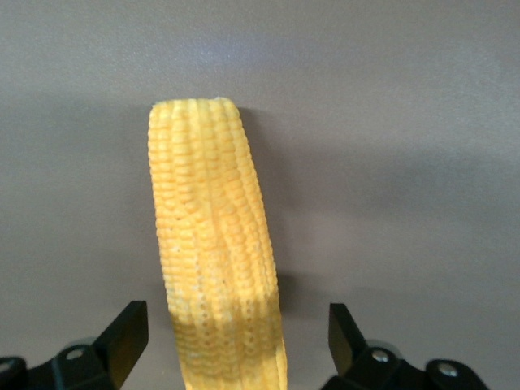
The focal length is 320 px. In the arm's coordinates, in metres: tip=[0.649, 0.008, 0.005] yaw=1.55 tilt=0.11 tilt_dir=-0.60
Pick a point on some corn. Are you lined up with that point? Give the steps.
Corn: at (213, 236)
Where the gripper would land: (241, 310)
Error right in the picture ≈ -0.004 m
Error up in the picture ≈ 0.054 m
Picture right, in the arm's axes = (cos(yaw), sin(yaw)) = (cos(1.55), sin(1.55)) = (0.021, 1.000)
Picture up, in the arm's axes = (-sin(yaw), cos(yaw)) = (-1.000, 0.021)
Move = error right · picture right + error up · picture up = -0.004 · (0.021, 1.000) + 0.054 · (-1.000, 0.021) = (-0.054, -0.003) m
Goal = tip + move = (0.649, 0.008) + (-0.054, -0.003) = (0.595, 0.005) m
Length of the move = √((-0.054)² + (-0.003)²) = 0.054 m
Lined up (within 0.02 m)? 0.054 ≥ 0.02, so no
